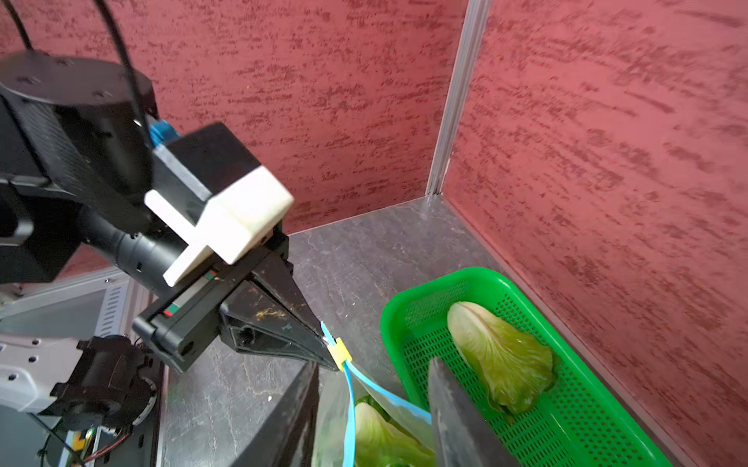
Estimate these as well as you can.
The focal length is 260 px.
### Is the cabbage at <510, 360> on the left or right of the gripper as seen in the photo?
Right, I think.

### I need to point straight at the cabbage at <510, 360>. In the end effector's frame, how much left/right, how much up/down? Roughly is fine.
Move the gripper 8 in right and 10 in down.

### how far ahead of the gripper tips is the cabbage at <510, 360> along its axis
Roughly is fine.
About 8 in.

